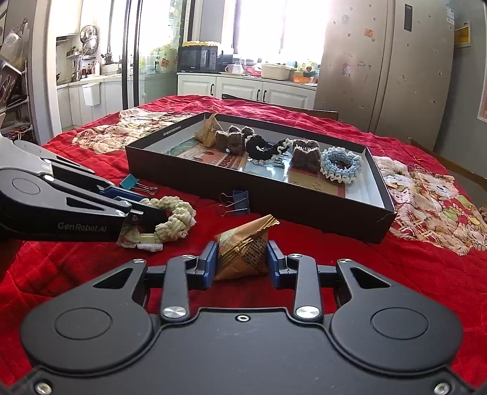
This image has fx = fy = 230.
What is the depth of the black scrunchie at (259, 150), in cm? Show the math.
True size ≈ 5.7 cm
Edges: (245, 145), (284, 152)
Size in the image = √((284 - 245)² + (152 - 145)²) = 40 px
Distance = focal length · true size / size in the image = 230 · 5.7 / 40 = 32.8 cm
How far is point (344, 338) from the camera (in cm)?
4.2
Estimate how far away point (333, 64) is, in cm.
117.5
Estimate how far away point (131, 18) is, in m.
1.297
